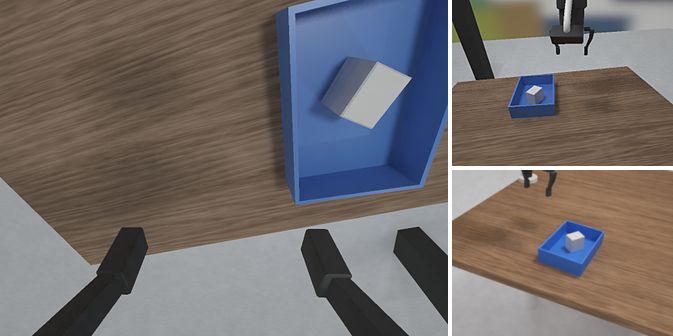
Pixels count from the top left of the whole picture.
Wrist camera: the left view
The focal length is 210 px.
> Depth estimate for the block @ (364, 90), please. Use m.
approx. 0.166m
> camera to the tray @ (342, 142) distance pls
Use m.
approx. 0.241m
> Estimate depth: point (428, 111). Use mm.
approx. 194mm
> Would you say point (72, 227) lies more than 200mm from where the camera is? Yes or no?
yes
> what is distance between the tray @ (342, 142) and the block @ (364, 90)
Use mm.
approx. 85mm
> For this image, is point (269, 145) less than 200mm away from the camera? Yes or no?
no
